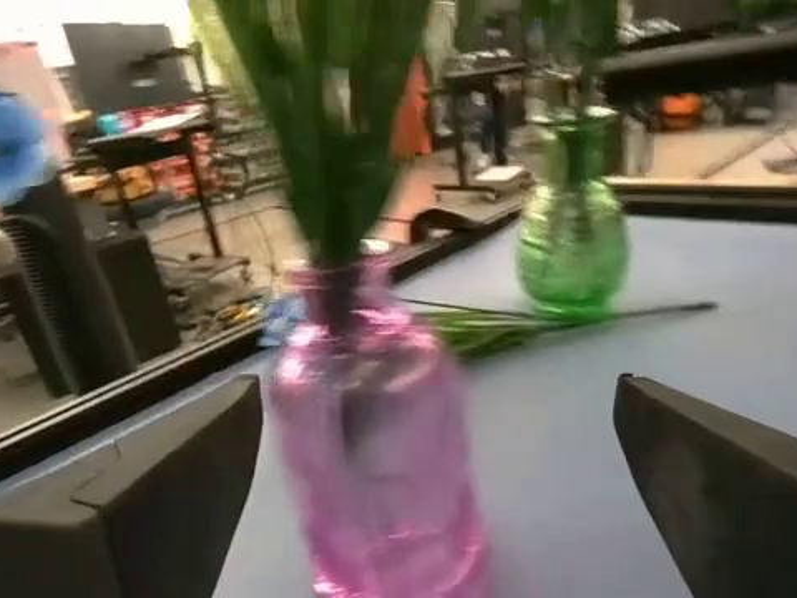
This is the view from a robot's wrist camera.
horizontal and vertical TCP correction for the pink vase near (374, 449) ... left by 1.6 centimetres, down by 3.5 centimetres
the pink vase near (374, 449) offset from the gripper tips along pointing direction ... 3.2 centimetres
